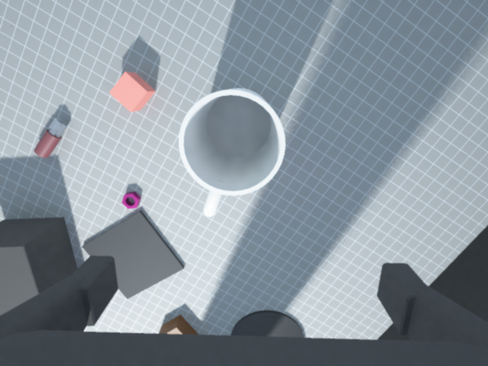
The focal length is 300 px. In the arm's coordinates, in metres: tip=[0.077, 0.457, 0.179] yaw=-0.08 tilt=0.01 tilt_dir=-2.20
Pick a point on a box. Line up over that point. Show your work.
Box: at (32, 258)
Where the gripper would land: (250, 150)
Error right in the picture ~ -0.202 m
Error up in the picture ~ -0.095 m
Picture right, in the arm's axes = (cos(yaw), sin(yaw)) = (cos(-0.08), sin(-0.08)) = (0.997, -0.080)
Picture up, in the arm's axes = (-sin(yaw), cos(yaw)) = (0.080, 0.997)
Move = error right * picture right + error up * picture up = -0.202 * (0.997, -0.080) + (-0.095) * (0.080, 0.997) = (-0.209, -0.079) m
Target = tip + move = (0.077, 0.457) + (-0.209, -0.079) = (-0.132, 0.378) m
Length of the move = sqrt((-0.209)**2 + (-0.079)**2) = 0.223 m
Lined up to begin with (within 0.02 m)? 0.223 >= 0.02, so no
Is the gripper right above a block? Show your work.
Block: at (132, 91)
Where the gripper would land: (250, 150)
Error right in the picture ~ -0.105 m
Error up in the picture ~ 0.056 m
Picture right, in the arm's axes = (cos(yaw), sin(yaw)) = (cos(-0.08), sin(-0.08)) = (0.997, -0.080)
Picture up, in the arm's axes = (-sin(yaw), cos(yaw)) = (0.080, 0.997)
Move = error right * picture right + error up * picture up = -0.105 * (0.997, -0.080) + 0.056 * (0.080, 0.997) = (-0.100, 0.064) m
Target = tip + move = (0.077, 0.457) + (-0.100, 0.064) = (-0.023, 0.521) m
Length of the move = sqrt((-0.100)**2 + 0.064**2) = 0.119 m
Lined up (within 0.02 m)? 0.119 >= 0.02, so no
